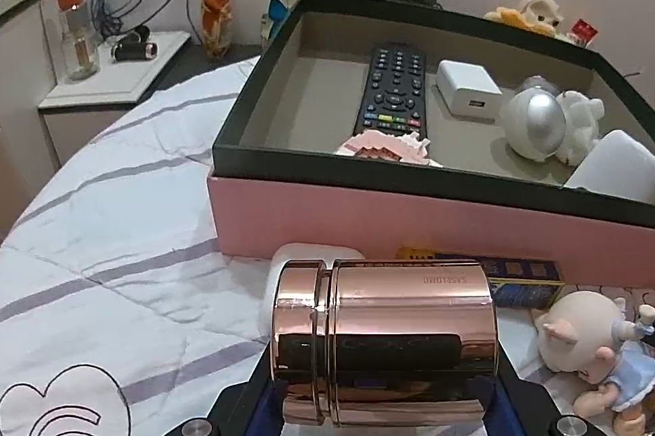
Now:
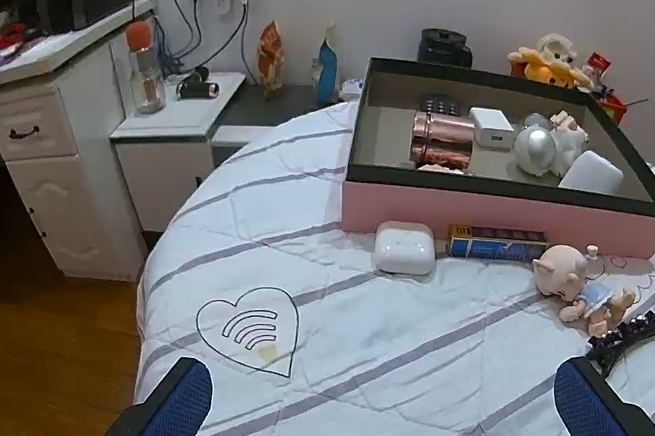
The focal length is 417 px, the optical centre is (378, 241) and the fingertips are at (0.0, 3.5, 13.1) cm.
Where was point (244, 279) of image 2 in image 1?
[61, 347]
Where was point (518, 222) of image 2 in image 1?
[512, 245]
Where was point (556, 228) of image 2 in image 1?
[573, 255]
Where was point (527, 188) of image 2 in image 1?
[524, 189]
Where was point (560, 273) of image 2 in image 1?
[585, 348]
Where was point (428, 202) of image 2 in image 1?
[360, 211]
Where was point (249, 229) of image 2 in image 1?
[84, 255]
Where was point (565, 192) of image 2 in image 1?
[584, 197]
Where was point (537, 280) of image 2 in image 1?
[543, 349]
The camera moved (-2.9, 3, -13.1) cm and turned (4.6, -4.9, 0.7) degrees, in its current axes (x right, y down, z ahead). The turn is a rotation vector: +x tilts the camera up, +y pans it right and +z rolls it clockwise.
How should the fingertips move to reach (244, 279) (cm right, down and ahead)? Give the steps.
In image 1: (61, 347)
Lens distortion: too large to triangulate
Depth ≈ 27.0 cm
Right of the camera ≈ -9.1 cm
Down from the camera ≈ 2.6 cm
From the fingertips = (right, down, depth) - fingertips = (-9.1, 2.6, 27.0) - (0.0, 3.5, 13.1) = (-9.1, -0.9, 13.9) cm
Between the fingers? no
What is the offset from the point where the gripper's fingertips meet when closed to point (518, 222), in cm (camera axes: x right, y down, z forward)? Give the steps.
In image 1: (512, 245)
Lens distortion: small
With the camera's turn undone = (512, 245) rotated by (-4.6, 4.9, -0.7) degrees = (553, 277)
Disparity in y = 277 - 222 = 55 px
Pixels from centre = 277 - 241 = 36 px
Depth = (focal length · move down - pixels from centre · move ahead) / disparity = (417 · 3 - 36 · (-13.1)) / 55 = (1251 - (-471.6)) / 55 = 1722.6 / 55 = 31.3 cm
Right of the camera ≈ 10.9 cm
Down from the camera ≈ -1.5 cm
From the fingertips = (right, down, depth) - fingertips = (10.9, -1.5, 31.3) - (0.0, 3.5, 13.1) = (10.9, -5.0, 18.2) cm
Between the fingers? no
